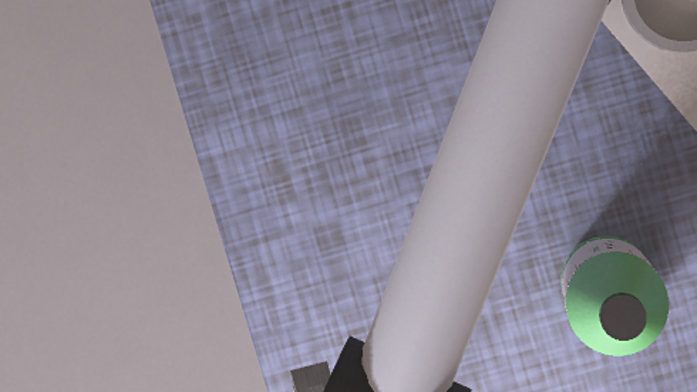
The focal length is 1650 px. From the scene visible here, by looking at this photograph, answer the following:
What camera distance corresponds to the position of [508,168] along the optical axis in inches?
31.09

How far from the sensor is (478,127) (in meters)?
0.786

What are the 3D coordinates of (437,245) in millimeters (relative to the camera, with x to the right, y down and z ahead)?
(43, 24, 809)

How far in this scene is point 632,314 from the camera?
3.515ft

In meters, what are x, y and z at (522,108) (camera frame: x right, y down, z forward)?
(0.082, -0.041, 0.777)

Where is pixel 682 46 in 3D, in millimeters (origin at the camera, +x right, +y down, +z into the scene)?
(252, -113, 1245)

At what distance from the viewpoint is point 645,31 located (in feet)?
4.093

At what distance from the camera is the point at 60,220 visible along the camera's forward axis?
2173 mm

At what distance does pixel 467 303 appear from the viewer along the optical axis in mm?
820

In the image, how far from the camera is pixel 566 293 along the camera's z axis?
1153 mm

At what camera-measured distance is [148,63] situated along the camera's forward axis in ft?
7.046

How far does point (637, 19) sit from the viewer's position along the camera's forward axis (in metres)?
1.248
